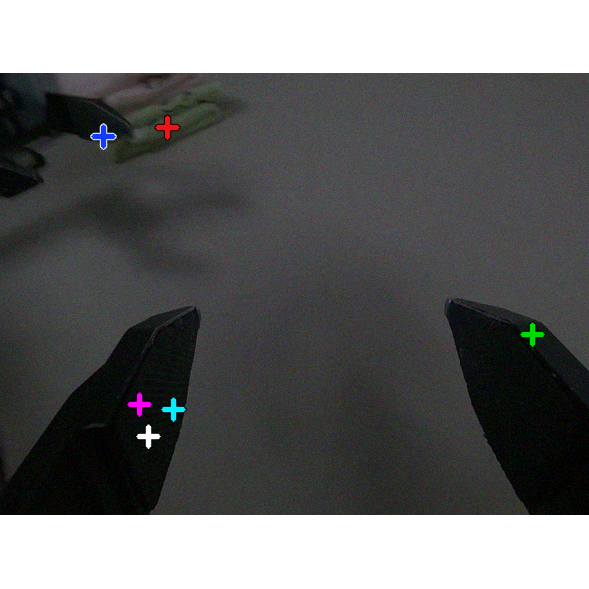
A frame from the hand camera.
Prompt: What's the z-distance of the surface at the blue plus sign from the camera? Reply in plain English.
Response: Depth: 24.6 cm.

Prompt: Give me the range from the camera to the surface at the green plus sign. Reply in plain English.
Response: It's roughly 7.2 cm from the lens.

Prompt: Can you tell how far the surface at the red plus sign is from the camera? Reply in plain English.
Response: Estimated at 44.0 cm.

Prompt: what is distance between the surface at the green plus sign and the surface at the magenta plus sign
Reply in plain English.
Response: roughly 7.7 cm

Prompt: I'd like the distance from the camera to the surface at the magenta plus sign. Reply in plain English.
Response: 6.5 cm, roughly.

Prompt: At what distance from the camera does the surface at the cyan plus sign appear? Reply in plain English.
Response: It's roughly 8.0 cm from the lens.

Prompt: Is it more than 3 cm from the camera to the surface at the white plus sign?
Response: Yep

